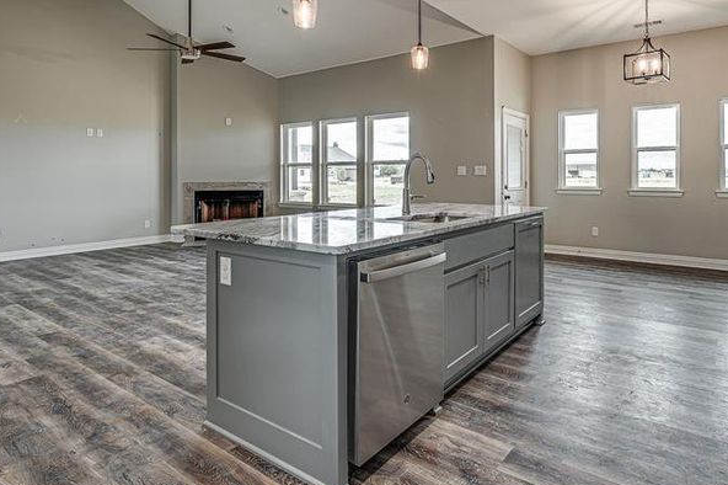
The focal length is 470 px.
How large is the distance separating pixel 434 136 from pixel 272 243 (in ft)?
17.4

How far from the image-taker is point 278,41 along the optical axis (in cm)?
768

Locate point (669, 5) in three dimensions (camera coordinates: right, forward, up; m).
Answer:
(3.22, 4.39, 2.49)

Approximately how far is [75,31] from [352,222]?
699 cm

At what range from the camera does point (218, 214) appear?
9.01 meters

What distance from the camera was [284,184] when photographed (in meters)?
9.54

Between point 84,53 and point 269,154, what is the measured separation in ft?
10.7

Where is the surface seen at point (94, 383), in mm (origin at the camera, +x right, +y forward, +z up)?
(-1507, 3036, -778)

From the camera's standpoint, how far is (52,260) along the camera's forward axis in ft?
23.4

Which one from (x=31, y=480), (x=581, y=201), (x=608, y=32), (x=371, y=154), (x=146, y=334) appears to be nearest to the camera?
(x=31, y=480)

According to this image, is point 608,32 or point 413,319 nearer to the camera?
point 413,319

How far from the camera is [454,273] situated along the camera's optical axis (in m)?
2.50

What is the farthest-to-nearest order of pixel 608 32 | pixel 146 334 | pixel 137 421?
pixel 608 32
pixel 146 334
pixel 137 421

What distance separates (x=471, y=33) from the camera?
594 centimetres

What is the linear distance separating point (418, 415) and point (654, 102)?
17.7 ft

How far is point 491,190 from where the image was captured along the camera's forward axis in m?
6.11

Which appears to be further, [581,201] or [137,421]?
[581,201]

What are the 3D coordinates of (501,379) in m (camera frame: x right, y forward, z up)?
(0.82, 2.79, -0.79)

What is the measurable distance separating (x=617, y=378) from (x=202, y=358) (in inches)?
101

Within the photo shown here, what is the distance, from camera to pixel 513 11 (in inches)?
192

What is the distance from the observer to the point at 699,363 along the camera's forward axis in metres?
2.81

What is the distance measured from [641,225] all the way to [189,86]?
7.45 m

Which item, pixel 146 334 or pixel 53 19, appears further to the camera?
pixel 53 19
